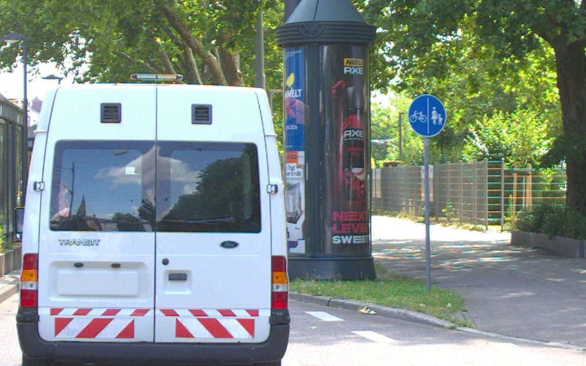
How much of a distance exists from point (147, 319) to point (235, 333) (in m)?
0.61

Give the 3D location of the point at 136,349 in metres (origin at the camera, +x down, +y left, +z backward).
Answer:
(1.12, 1.06, -12.53)

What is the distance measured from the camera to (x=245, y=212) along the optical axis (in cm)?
1525

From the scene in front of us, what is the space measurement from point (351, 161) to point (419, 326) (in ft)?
29.9

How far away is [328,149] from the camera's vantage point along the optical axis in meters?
31.0

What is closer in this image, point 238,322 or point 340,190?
point 238,322

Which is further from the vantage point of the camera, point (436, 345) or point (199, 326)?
point (436, 345)

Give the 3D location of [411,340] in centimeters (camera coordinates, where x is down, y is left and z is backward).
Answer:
(173, -131, -2067)

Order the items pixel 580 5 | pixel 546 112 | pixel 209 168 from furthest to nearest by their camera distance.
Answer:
pixel 546 112, pixel 580 5, pixel 209 168

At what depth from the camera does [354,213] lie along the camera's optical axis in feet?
102

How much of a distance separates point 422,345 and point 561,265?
15.3 metres

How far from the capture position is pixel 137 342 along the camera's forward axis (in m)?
12.5

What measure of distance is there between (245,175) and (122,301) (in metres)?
2.94

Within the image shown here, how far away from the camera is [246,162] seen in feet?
50.0

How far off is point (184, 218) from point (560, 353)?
5.72 metres

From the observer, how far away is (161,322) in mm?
12538

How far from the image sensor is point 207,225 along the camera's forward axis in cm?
1520

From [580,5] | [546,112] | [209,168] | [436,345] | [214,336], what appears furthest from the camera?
[546,112]

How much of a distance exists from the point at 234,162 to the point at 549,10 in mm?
19498

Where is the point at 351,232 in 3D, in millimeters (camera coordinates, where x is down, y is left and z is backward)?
(828, -977, -31068)

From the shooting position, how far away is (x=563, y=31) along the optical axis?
4104 centimetres

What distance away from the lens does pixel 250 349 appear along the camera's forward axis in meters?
12.6

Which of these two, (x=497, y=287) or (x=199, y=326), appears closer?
(x=199, y=326)
